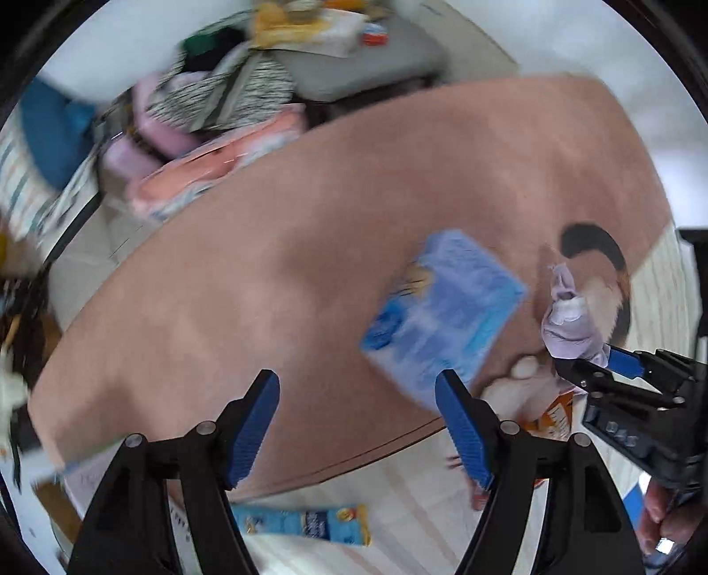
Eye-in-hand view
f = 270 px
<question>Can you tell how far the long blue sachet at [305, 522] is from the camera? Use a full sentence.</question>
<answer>In this image, the depth of the long blue sachet at [305, 522] is roughly 18.8 cm.</answer>
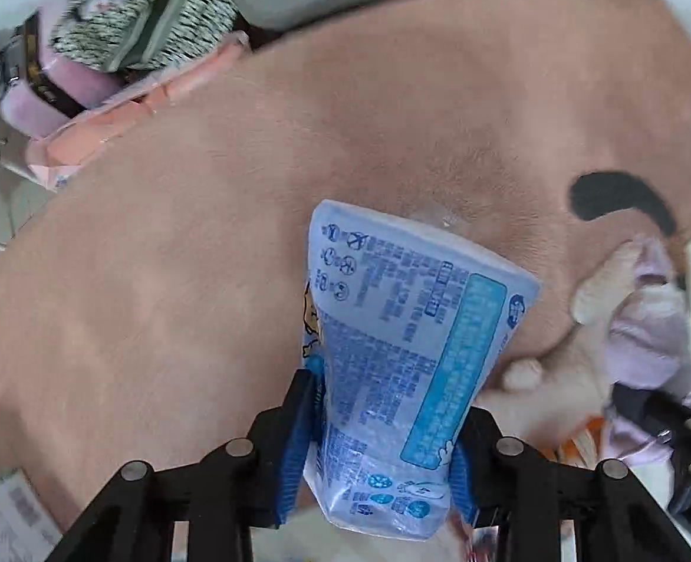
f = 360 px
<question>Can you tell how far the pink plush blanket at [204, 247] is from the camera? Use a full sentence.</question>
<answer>In this image, the depth of the pink plush blanket at [204, 247] is roughly 18.0 cm.</answer>
